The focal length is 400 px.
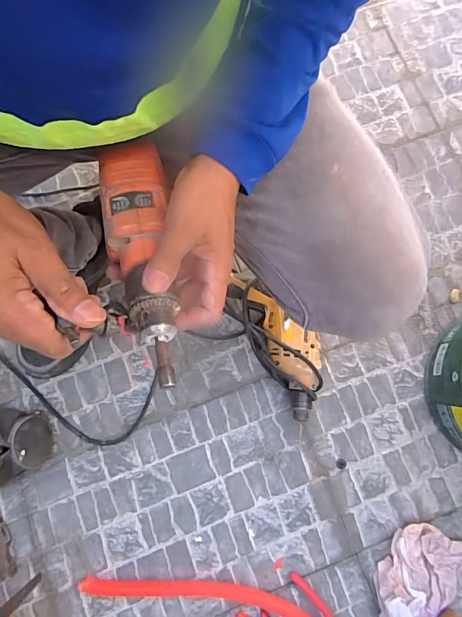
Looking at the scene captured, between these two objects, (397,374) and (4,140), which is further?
(397,374)

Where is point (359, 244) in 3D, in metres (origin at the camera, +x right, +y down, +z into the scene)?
(0.114, -0.056, 0.355)

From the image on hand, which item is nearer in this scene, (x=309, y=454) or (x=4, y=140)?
(x=4, y=140)

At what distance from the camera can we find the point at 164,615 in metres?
0.597

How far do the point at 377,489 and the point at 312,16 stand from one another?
24.89 inches

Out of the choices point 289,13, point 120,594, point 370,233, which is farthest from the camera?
point 120,594

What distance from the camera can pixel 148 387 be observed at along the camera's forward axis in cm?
65.9

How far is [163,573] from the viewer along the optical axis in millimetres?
607

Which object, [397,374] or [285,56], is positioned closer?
[285,56]

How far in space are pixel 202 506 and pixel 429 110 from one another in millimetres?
814

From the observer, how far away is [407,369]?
26.51 inches

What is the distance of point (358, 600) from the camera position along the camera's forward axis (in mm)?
603

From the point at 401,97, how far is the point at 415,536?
76.6 cm

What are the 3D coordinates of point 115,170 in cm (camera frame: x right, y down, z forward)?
(-10.3, -12.3, 35.7)

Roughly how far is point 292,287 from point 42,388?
0.479 meters

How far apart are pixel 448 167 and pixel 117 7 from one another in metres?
0.721

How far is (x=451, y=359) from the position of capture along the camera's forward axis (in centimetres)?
58.3

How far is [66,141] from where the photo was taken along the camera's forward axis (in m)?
0.307

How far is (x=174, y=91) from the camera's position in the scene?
296 millimetres

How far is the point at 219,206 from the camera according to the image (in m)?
0.308

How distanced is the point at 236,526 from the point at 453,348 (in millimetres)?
426

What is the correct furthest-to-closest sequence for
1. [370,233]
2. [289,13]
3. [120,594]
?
[120,594]
[370,233]
[289,13]

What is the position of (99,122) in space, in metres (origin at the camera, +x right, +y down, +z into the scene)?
(-0.094, -0.133, 0.286)
